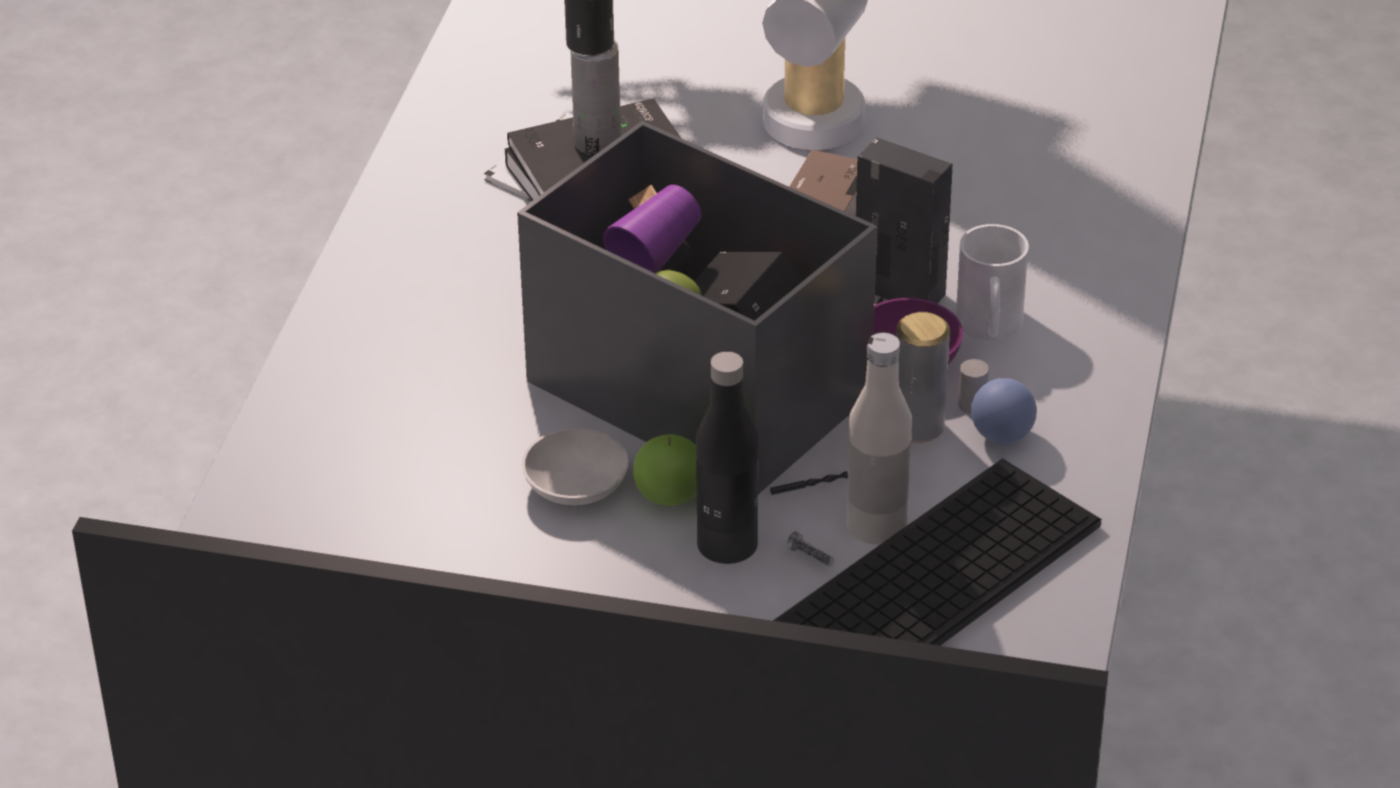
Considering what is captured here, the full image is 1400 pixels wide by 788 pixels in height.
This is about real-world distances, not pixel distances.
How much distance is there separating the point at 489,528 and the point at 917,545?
0.424 m

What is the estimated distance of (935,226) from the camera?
335.3 centimetres

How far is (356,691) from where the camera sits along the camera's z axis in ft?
9.734

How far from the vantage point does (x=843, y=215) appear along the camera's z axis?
3.192 metres

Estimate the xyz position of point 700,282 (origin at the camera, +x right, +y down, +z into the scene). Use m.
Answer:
(0.001, -0.113, 3.238)

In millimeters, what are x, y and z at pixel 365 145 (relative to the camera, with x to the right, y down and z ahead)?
(-541, -402, 5170)

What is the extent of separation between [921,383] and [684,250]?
11.07 inches

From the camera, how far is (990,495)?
3.172 meters

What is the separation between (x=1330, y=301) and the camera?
4.838 m

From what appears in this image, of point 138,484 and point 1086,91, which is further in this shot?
point 138,484

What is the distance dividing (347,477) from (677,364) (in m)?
0.358

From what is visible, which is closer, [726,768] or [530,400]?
[726,768]

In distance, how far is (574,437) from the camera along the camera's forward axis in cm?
323.7

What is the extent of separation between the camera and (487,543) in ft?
10.332

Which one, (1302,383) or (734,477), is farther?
(1302,383)

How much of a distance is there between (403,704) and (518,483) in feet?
1.097

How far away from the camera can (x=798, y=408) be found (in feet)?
10.489
